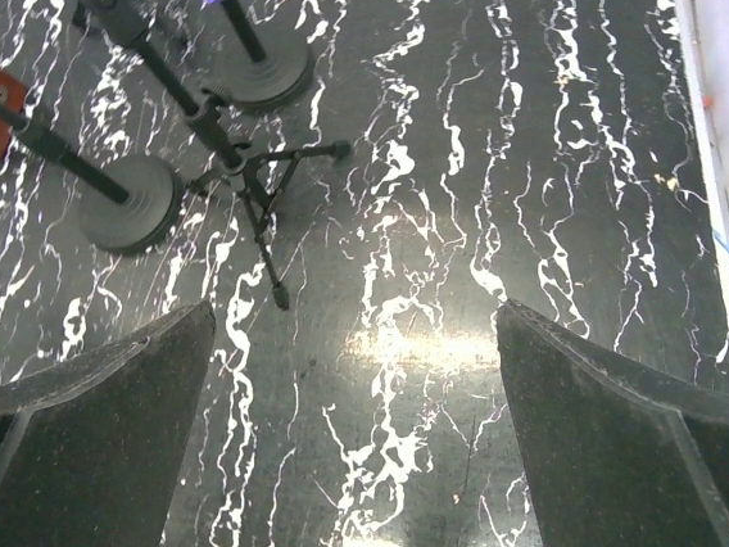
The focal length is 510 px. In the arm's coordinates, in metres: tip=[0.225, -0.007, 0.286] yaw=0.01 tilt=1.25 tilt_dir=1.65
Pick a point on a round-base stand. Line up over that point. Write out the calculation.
Round-base stand: at (127, 229)
Spot straight below the gripper: (425, 394)
Error right in the image: about -0.280 m
Error up in the image: about 0.157 m
Image right, in the arm's axes = (cos(yaw), sin(yaw)) = (cos(0.01), sin(0.01)) = (1.000, 0.010)
Image up, in the arm's axes = (-sin(yaw), cos(yaw)) = (-0.010, 1.000)
Move = error right * image right + error up * image up = -0.280 * (1.000, 0.010) + 0.157 * (-0.010, 1.000) = (-0.282, 0.154) m
New position = tip + move = (0.225, -0.007) + (-0.282, 0.154) = (-0.057, 0.147) m
Length of the move = sqrt((-0.282)^2 + 0.154^2) = 0.321 m
Lined up before the move (within 0.02 m)? 0.321 >= 0.02, so no
